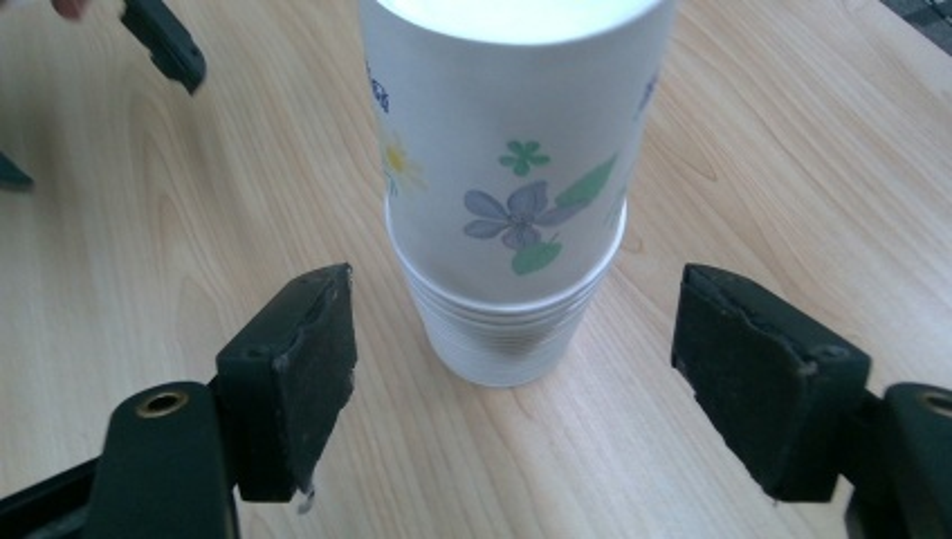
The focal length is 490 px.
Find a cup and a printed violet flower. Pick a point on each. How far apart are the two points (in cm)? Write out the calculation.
Cup: pixel (513, 81), depth ≈ 7.7 cm
Printed violet flower: pixel (513, 218), depth ≈ 10.7 cm
Gap across the image ≈ 1.9 cm
Depth gap = 10.7 - 7.7 = 3.0 cm
Total distance = √(gap across the image² + depth gap²) = √(1.9² + 3.0²) = 3.6 cm
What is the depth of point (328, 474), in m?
0.218
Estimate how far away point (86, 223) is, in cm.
27.6
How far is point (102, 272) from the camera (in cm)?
26.4
